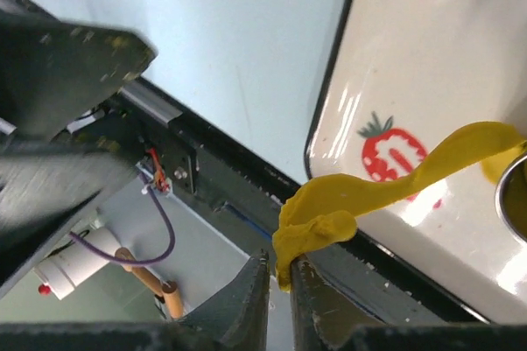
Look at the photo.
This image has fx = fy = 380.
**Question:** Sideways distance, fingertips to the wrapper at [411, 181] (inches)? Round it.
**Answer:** 2 inches right.

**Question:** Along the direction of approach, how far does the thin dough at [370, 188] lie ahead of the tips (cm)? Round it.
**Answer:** Around 2 centimeters.

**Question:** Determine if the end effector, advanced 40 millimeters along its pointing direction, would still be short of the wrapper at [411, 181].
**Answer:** No.

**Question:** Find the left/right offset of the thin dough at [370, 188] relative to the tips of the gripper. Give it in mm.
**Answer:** 37 millimeters right.

